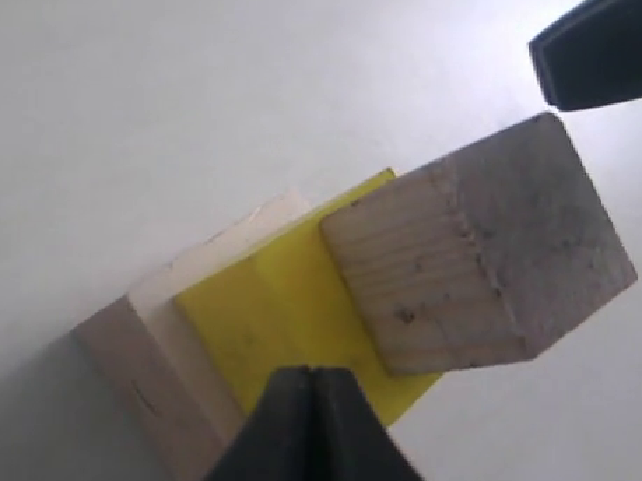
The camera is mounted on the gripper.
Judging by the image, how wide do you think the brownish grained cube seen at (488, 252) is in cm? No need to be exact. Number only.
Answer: 5
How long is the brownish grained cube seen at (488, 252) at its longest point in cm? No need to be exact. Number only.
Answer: 7
